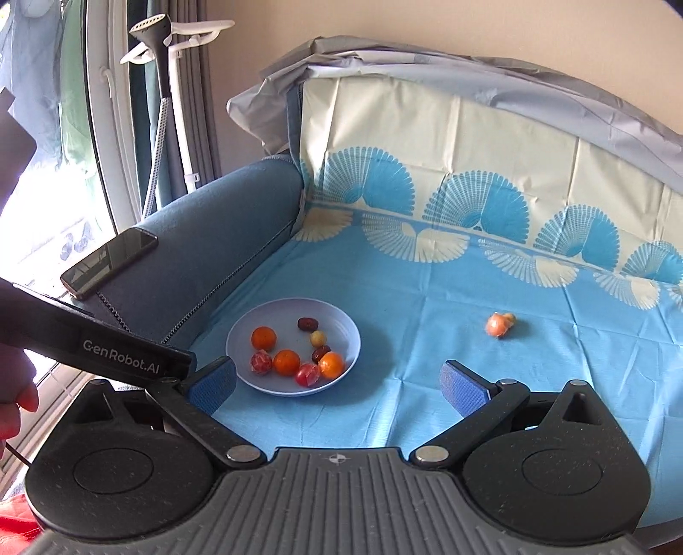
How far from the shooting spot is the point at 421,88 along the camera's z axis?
639mm

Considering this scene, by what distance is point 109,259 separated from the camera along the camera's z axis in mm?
372

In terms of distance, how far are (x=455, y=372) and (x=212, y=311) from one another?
0.488 meters

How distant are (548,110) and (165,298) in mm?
869

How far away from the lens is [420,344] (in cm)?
48.4

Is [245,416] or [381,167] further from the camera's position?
[381,167]

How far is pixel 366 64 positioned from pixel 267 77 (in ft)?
0.864

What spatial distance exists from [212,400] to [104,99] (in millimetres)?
1244

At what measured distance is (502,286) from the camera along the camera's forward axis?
0.599 meters

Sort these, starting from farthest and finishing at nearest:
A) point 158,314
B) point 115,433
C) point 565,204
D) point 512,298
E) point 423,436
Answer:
point 565,204 > point 512,298 > point 158,314 > point 423,436 > point 115,433

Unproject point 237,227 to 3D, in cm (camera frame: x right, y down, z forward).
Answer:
(-19.5, -11.2, 58.8)

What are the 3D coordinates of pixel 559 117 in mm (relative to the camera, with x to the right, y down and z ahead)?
(521, -398, 544)

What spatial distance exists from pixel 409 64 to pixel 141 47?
0.737 m

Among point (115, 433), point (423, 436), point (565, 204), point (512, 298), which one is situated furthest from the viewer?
point (565, 204)

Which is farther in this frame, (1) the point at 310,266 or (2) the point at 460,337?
(1) the point at 310,266

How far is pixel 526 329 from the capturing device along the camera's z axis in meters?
0.497

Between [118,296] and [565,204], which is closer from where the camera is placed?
[118,296]

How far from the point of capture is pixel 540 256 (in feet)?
2.244

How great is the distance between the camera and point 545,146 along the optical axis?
597mm

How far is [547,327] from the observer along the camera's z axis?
49.7 centimetres

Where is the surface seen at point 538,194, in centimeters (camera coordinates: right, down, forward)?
(48.3, -22.2, 64.7)

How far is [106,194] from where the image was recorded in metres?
0.938

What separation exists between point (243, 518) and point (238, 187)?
0.678 m
